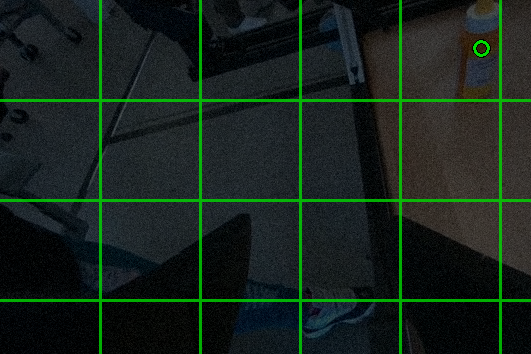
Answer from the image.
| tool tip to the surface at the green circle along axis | 9 in |
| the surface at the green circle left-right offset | 6 in right |
